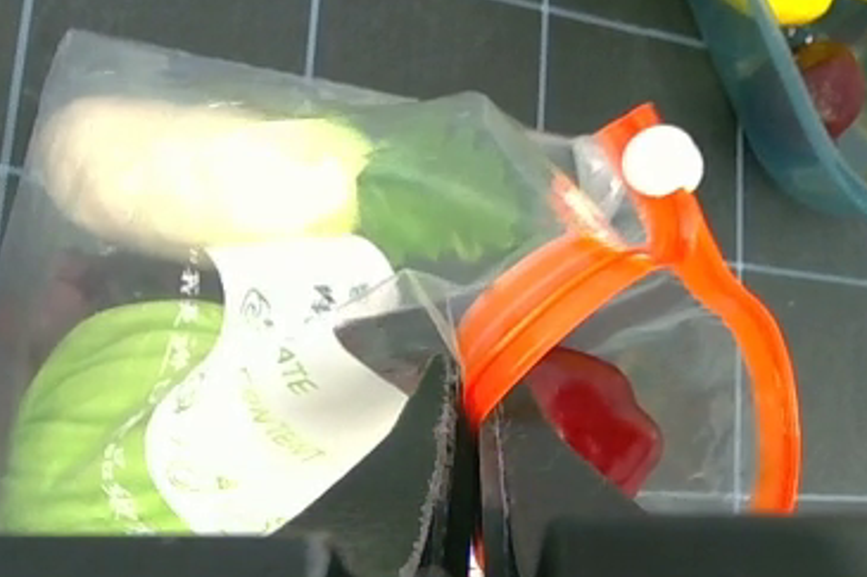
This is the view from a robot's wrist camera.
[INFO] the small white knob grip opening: 17 mm
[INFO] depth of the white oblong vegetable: 262 mm
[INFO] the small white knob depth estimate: 189 mm
